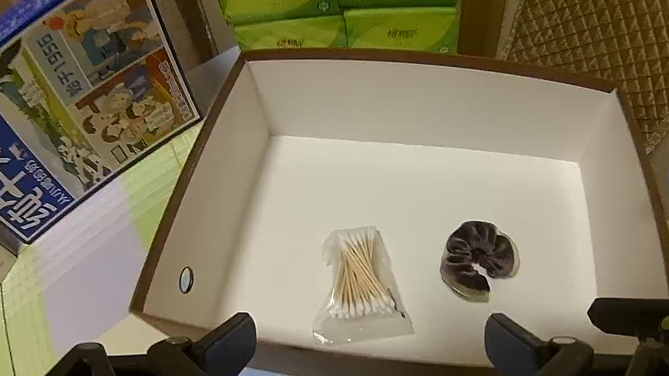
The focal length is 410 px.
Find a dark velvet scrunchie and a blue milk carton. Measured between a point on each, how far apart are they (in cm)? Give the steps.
Dark velvet scrunchie: pixel (475, 261), depth ≈ 32.7 cm
Blue milk carton: pixel (55, 102), depth ≈ 29.8 cm
Gap in the image plane ≈ 42.6 cm
Depth gap = 32.7 - 29.8 = 2.9 cm
Distance = √(gap in the image plane² + depth gap²) = √(42.6² + 2.9²) = 42.7 cm
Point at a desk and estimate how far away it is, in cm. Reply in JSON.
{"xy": [77, 266], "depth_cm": 35.5}
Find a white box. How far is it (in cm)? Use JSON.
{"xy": [626, 157], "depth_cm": 28.8}
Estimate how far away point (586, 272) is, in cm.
32.4
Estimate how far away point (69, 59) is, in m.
0.280
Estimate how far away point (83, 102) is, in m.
0.323
